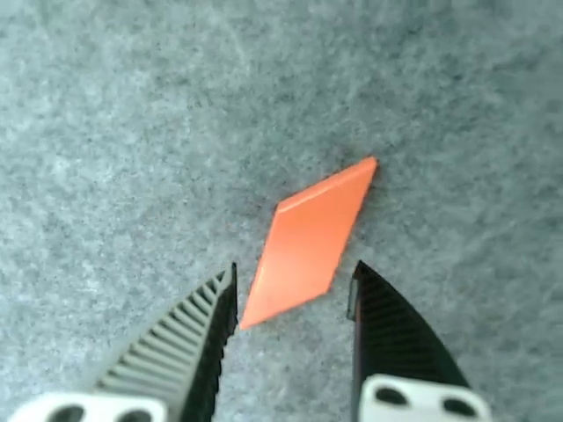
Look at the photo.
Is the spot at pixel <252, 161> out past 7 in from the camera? no
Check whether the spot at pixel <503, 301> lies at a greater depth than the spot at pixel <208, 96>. yes
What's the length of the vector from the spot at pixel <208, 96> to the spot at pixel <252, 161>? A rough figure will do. 1 in
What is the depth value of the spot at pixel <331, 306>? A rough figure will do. 6 in
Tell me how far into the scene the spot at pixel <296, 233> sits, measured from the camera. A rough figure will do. 5 in
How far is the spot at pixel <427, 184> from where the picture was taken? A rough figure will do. 5 in
